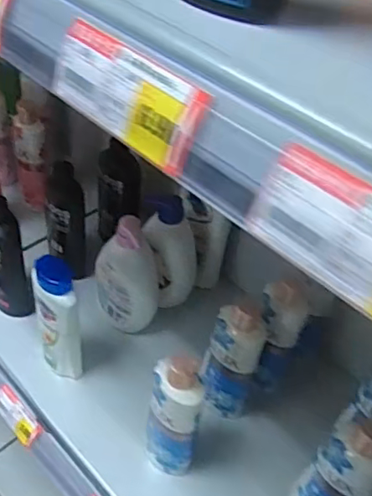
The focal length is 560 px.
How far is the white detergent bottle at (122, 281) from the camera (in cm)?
81.4
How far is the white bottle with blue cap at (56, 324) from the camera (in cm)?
74.7
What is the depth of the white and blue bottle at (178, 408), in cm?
64.3
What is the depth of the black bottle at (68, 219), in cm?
86.4
